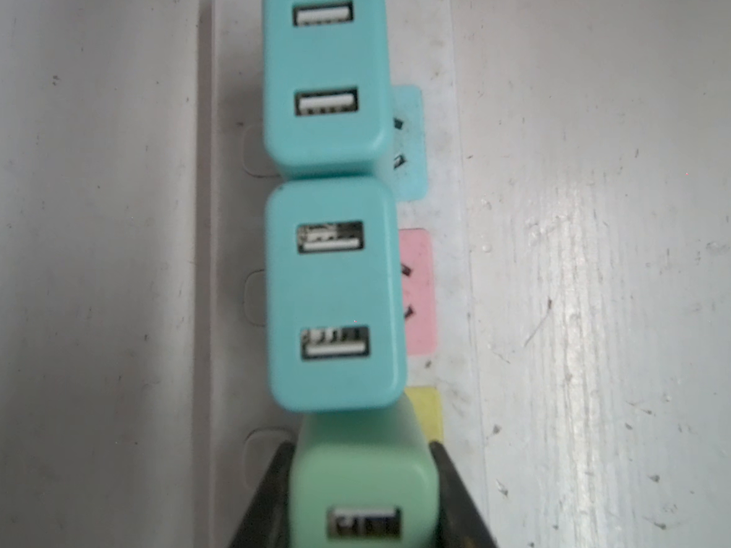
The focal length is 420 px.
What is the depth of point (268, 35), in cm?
8.6
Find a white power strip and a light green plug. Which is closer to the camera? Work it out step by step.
White power strip: at (413, 21), depth ≈ 13.3 cm
Light green plug: at (363, 485), depth ≈ 6.9 cm
Comparison: 6.9 < 13.3
Closer to the camera: light green plug
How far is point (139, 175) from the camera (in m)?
0.16
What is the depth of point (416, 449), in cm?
7.1
